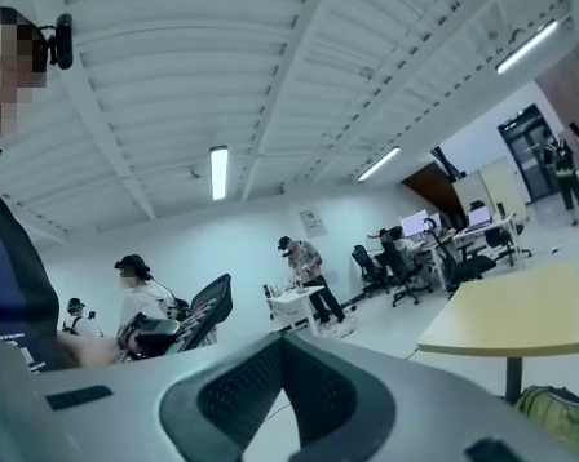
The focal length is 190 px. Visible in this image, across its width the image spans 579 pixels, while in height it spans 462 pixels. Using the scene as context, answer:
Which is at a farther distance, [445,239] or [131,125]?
[445,239]

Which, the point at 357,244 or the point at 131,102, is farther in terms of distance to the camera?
the point at 357,244

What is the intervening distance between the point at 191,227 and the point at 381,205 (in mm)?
4529

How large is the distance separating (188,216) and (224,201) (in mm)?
724

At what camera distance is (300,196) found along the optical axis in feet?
13.234

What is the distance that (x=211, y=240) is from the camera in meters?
3.274

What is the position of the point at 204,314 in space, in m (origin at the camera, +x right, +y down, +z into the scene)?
(-0.101, 0.099, 0.209)

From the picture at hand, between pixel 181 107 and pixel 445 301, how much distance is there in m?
3.757

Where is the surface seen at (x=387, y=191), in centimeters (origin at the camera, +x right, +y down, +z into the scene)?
(275.8, -113.0, 518.7)

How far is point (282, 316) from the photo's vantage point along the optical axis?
315.5cm

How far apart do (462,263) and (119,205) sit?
4.863 metres

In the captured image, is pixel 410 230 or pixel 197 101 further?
pixel 410 230

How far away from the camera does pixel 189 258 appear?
3058mm

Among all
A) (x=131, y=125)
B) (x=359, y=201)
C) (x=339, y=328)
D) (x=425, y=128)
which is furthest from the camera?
(x=359, y=201)

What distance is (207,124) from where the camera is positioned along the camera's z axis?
1.916 metres

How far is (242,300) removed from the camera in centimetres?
313.4

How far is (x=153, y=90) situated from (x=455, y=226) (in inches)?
313.58

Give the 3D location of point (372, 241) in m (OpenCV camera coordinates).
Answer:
(1.242, 0.156, 2.782)

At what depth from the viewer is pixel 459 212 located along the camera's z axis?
5.242 meters

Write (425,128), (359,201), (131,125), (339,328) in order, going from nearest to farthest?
(131,125) → (339,328) → (425,128) → (359,201)

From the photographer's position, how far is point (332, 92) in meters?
2.043

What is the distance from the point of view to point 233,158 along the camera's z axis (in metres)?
2.593

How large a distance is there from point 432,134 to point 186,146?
4.470m
